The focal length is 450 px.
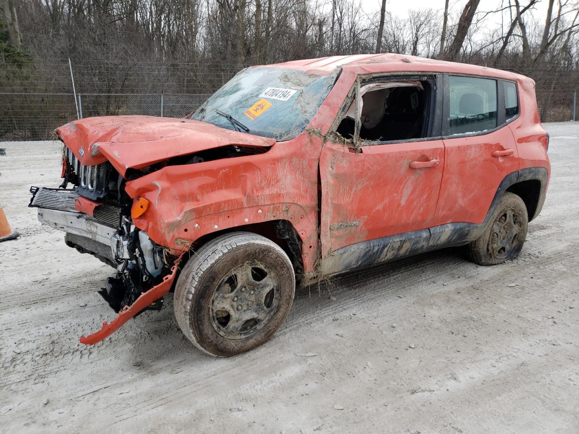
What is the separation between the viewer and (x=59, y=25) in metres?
22.8

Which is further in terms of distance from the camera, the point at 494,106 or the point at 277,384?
the point at 494,106

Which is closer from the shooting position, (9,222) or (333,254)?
(333,254)

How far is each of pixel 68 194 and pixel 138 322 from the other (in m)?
1.21

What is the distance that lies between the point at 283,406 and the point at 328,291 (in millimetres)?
1572

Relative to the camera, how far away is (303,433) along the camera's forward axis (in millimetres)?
2379

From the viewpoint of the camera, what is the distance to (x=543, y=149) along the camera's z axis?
15.2ft

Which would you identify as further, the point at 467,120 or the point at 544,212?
the point at 544,212

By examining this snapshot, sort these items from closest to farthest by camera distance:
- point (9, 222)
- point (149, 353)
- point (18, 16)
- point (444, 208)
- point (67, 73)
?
1. point (149, 353)
2. point (444, 208)
3. point (9, 222)
4. point (67, 73)
5. point (18, 16)

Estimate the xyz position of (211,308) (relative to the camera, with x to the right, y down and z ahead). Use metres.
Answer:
(-0.49, 0.58, 2.83)

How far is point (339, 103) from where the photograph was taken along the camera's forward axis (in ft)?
10.5

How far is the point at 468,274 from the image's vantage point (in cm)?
449

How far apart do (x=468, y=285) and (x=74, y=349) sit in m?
3.40

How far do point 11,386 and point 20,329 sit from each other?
28.8 inches

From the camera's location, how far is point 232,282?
9.63 ft

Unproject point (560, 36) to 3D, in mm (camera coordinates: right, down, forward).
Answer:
(14165, -9455, 23328)

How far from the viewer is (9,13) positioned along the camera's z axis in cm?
1770

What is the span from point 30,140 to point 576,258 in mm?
14544

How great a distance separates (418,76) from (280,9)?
16324 millimetres

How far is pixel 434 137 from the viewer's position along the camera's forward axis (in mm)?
3695

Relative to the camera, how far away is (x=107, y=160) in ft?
9.52

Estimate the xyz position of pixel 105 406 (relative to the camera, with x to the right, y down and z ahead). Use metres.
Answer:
(-1.06, 1.09, 2.57)

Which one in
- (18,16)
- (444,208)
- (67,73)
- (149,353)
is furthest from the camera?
(18,16)
